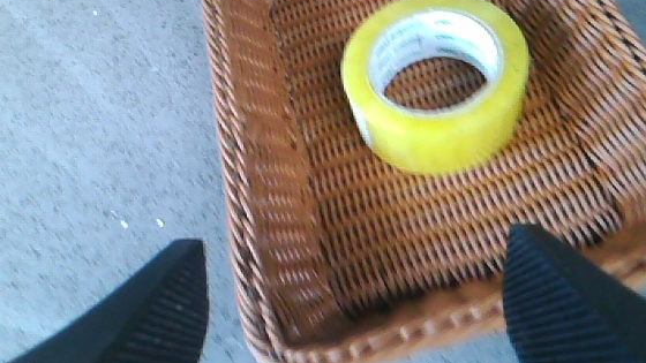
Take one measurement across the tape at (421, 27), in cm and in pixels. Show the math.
Actual size: about 10.5 cm
Opposite edges: (350, 101), (528, 62)
Size in pixels = sqrt((528 - 350)^2 + (101 - 62)^2) = 182 px
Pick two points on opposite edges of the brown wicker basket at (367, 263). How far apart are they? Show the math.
Actual size: about 23.9 cm
Opposite edges: (223, 159), (638, 40)
Size in pixels = sqrt((638 - 223)^2 + (159 - 40)^2) = 432 px
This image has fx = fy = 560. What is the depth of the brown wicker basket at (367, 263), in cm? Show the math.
Distance from the camera = focal length * actual size / size in pixels = 560 * 23.9 / 432 = 31.0 cm
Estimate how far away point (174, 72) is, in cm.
44.6
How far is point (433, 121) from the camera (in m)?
0.315
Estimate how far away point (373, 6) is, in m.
0.429
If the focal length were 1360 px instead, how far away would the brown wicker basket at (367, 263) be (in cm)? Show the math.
Distance from the camera = focal length * actual size / size in pixels = 1360 * 23.9 / 432 = 75.2 cm
